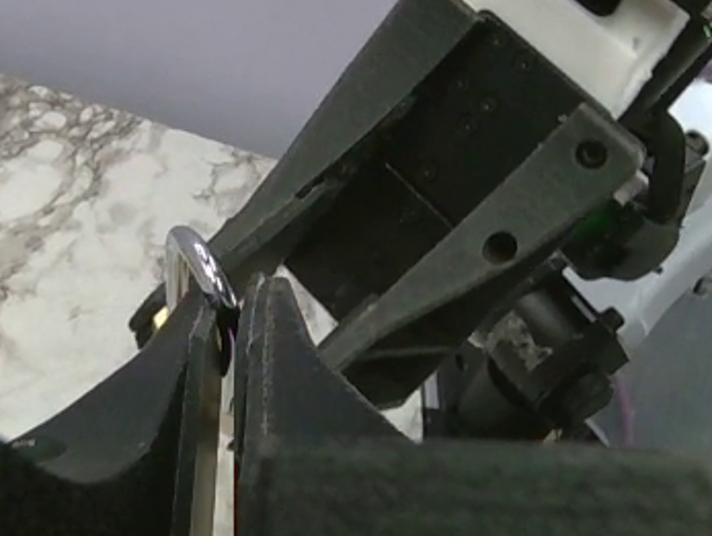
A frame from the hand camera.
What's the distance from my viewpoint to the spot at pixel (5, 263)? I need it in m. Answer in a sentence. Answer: Measured from the camera, the spot at pixel (5, 263) is 0.548 meters away.
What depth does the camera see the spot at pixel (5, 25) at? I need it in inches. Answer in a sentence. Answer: The estimated depth of the spot at pixel (5, 25) from the camera is 27.9 inches.
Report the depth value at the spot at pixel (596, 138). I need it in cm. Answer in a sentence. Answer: Measured from the camera, the spot at pixel (596, 138) is 20.7 centimeters away.
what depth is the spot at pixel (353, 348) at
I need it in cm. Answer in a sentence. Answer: The spot at pixel (353, 348) appears at a camera distance of 19.3 centimeters.
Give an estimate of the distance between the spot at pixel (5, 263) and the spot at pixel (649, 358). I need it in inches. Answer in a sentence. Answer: The vector from the spot at pixel (5, 263) to the spot at pixel (649, 358) has a length of 21.3 inches.
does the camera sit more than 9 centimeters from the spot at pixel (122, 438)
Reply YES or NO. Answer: NO
